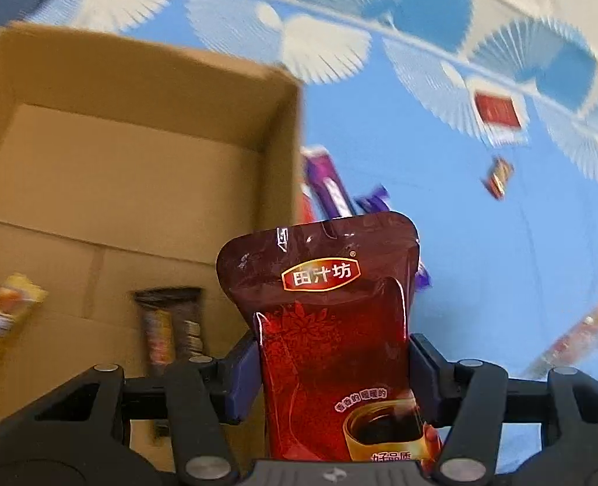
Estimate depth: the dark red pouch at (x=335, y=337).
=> 13.4 cm
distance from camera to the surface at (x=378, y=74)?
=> 57.3 cm
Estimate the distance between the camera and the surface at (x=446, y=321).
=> 42.9 cm
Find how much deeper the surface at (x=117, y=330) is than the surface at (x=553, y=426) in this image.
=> 24.6 cm
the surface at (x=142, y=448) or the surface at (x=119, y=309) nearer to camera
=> The surface at (x=142, y=448)
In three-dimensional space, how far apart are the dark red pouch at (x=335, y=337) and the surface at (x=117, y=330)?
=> 23.9 cm
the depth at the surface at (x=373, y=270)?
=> 13.7 cm
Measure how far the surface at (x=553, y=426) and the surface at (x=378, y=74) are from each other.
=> 57.9 cm
